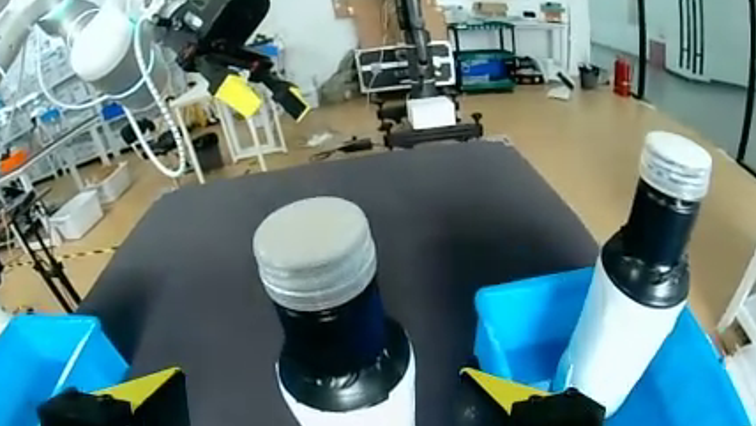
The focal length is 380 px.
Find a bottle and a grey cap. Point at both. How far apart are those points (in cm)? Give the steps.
Bottle: pixel (345, 366), depth ≈ 13.7 cm
Grey cap: pixel (313, 248), depth ≈ 11.5 cm
Offset in the image plane ≈ 4.6 cm
Depth offset = 13.7 − 11.5 = 2.2 cm
Total distance = √(offset in the image plane² + depth offset²) = √(4.6² + 2.2²) = 5.1 cm
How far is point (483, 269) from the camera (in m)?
0.37
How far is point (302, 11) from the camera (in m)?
3.46
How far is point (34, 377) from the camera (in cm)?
32.0
